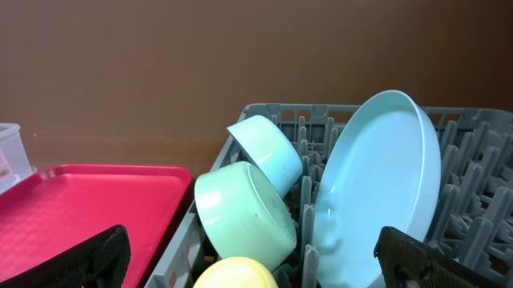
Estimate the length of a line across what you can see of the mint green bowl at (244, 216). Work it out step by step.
Physical size ~ 10.1 cm
Edges: (220, 168), (271, 271)
Size in pixels = sqrt((271 - 220)**2 + (271 - 168)**2) = 115 px
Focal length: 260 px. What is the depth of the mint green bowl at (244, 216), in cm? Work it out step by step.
Distance from the camera = focal length * physical size / size in pixels = 260 * 10.1 / 115 = 22.8 cm
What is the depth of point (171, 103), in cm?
61.2
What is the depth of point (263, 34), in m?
0.531
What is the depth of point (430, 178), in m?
0.158
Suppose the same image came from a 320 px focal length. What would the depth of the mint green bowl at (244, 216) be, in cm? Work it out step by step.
Distance from the camera = focal length * physical size / size in pixels = 320 * 10.1 / 115 = 28.1 cm
